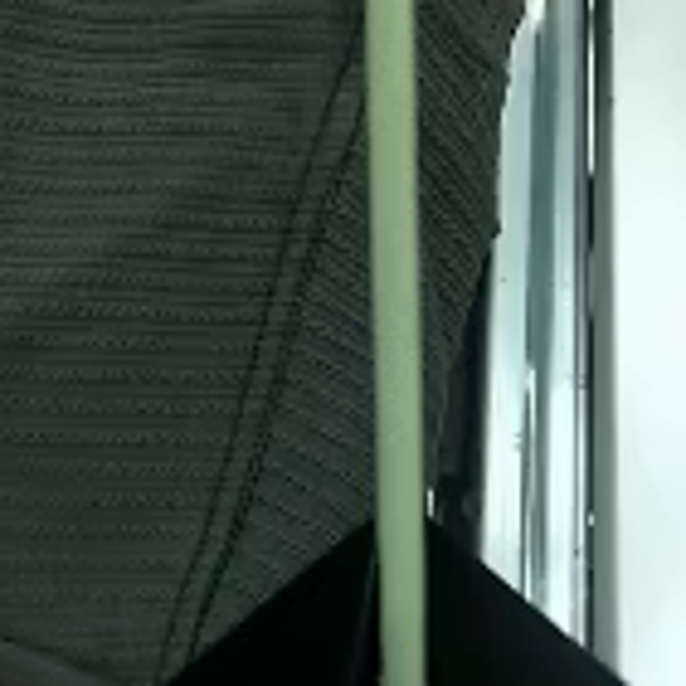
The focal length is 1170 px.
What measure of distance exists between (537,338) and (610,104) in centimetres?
9.6

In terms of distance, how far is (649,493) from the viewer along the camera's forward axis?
34.4 cm

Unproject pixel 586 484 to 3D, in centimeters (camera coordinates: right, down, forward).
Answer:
(7.2, 4.2, 34.3)

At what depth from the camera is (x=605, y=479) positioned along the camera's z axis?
34.4 cm

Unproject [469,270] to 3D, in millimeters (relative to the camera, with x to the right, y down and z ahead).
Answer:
(36, -21, 332)

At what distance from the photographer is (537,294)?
0.368 meters

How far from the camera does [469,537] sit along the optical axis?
1.087 feet

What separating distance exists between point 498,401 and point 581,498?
1.48 inches

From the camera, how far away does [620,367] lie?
0.361 m

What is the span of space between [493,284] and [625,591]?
0.336ft

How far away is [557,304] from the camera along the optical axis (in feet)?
1.207

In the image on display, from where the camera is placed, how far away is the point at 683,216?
390 millimetres

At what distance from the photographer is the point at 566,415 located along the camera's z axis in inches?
13.83

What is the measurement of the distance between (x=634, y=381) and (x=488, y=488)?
60 millimetres

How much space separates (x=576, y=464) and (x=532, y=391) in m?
0.026

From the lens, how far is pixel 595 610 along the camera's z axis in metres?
0.327

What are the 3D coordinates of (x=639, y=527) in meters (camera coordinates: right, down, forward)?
(0.087, 0.054, 0.339)
